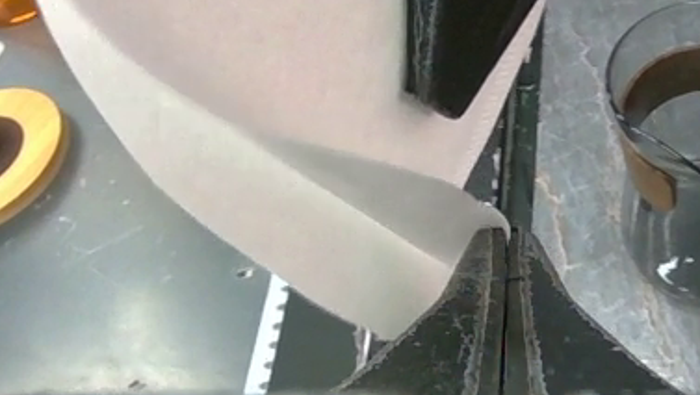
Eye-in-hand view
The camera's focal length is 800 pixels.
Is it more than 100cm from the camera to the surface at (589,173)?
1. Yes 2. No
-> 2
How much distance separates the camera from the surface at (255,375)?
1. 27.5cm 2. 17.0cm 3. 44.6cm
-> 3
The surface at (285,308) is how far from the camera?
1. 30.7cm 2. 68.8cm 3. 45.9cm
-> 3
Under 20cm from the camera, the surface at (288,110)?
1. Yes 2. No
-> 1
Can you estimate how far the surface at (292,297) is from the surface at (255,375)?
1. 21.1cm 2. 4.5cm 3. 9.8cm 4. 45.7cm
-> 2
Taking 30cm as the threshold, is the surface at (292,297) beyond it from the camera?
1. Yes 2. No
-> 1
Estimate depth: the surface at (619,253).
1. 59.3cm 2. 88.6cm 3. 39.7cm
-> 3
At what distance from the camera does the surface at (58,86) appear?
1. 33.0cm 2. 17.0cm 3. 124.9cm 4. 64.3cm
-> 4
